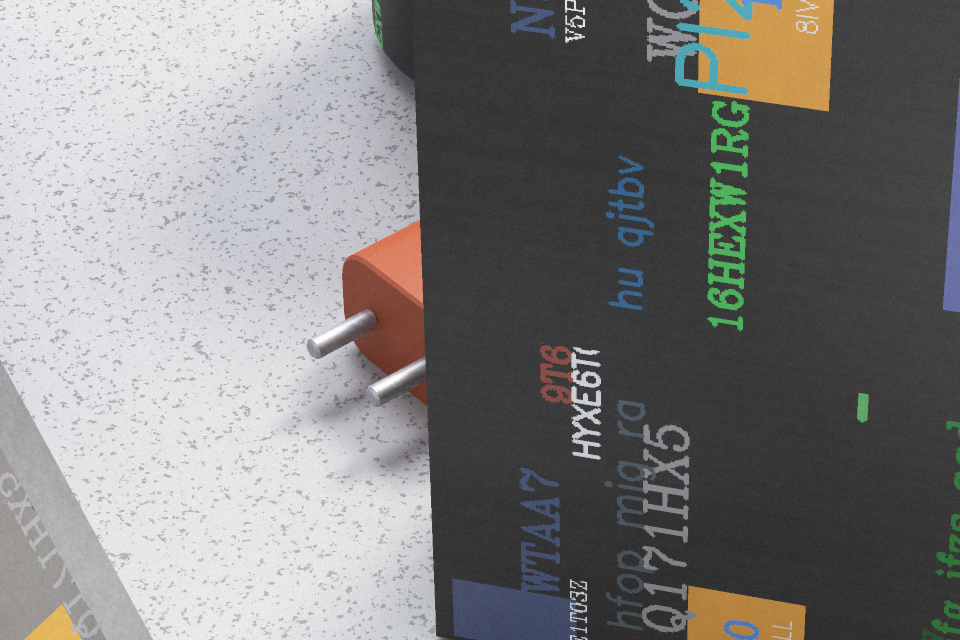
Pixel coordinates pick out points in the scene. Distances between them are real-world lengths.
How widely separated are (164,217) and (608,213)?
0.642 ft

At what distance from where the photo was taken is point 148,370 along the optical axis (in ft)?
2.513

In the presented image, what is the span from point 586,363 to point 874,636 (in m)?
0.074

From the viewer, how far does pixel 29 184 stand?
2.672 ft

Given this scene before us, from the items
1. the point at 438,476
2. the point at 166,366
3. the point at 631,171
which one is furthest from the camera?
the point at 166,366

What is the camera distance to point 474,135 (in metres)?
0.627

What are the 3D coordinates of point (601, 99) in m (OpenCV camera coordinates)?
(0.020, -0.036, 0.615)

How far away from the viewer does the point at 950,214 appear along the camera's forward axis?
2.004ft

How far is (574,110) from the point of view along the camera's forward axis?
618mm

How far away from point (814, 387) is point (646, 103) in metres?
0.062

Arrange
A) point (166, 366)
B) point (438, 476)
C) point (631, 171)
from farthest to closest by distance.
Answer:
point (166, 366)
point (438, 476)
point (631, 171)

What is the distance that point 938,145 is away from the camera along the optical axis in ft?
1.978

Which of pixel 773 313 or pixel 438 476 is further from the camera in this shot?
pixel 438 476

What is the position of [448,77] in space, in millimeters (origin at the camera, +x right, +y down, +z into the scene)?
(-5, -40, 621)

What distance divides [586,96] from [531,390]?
2.58 inches

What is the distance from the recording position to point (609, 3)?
603 millimetres

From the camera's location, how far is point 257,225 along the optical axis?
80.2 cm

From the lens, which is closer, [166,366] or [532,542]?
[532,542]

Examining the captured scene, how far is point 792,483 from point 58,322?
7.40 inches

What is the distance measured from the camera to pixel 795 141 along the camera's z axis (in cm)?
61.0

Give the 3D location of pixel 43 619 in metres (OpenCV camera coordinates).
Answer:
(-0.074, 0.051, 0.648)

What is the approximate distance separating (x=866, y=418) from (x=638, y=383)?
0.130ft
